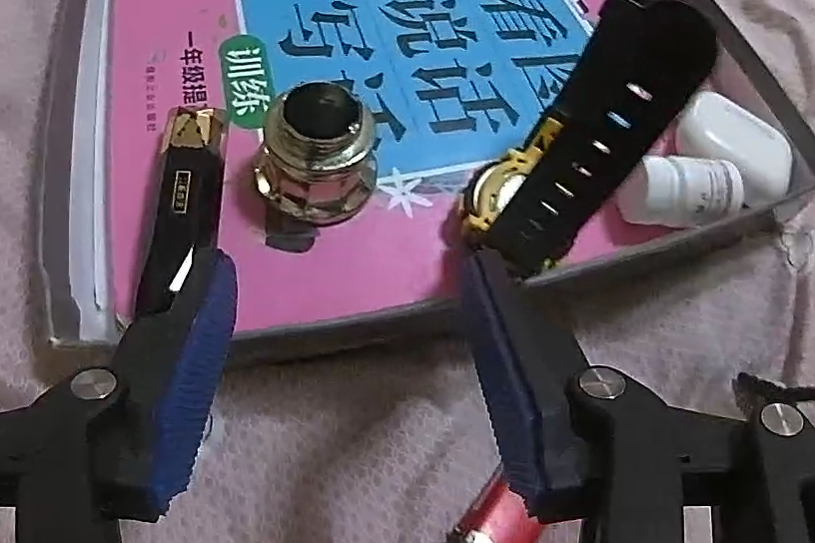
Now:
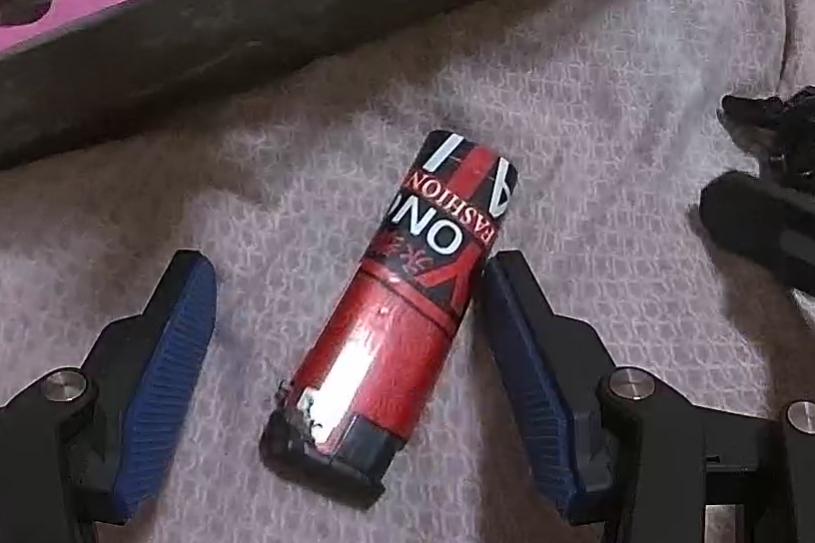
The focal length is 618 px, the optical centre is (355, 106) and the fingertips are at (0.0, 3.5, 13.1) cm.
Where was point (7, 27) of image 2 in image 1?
[276, 251]
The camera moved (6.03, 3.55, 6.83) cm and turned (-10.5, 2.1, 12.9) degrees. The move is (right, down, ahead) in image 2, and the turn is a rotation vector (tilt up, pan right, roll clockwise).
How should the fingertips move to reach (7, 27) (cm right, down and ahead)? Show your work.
In image 1: (276, 251)
Lens distortion: too large to triangulate
Depth by eye ≈ 13.5 cm
Right of the camera ≈ -8.6 cm
Down from the camera ≈ -2.0 cm
From the fingertips = (right, down, depth) - fingertips = (-8.6, -2.0, 13.5) - (0.0, 3.5, 13.1) = (-8.6, -5.5, 0.4) cm
Is that point where the fingertips would close? no
